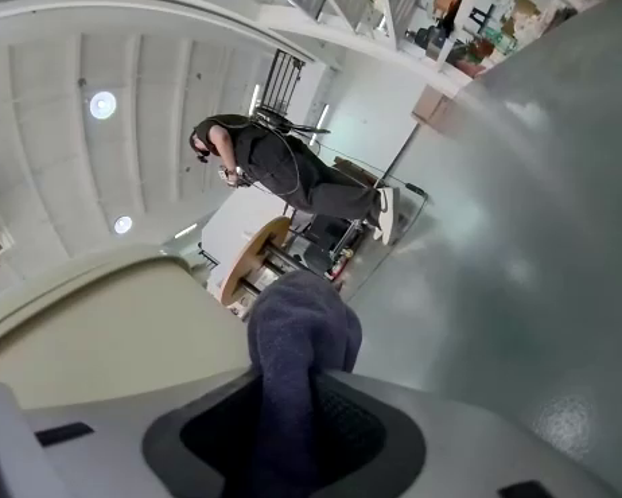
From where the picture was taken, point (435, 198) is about 0.868 m away.
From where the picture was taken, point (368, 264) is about 1.331 m away.
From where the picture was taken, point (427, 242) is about 0.691 m away.
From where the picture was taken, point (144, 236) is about 5.252 m away.
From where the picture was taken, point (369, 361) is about 0.512 m away.
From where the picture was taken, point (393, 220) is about 1.044 m away.
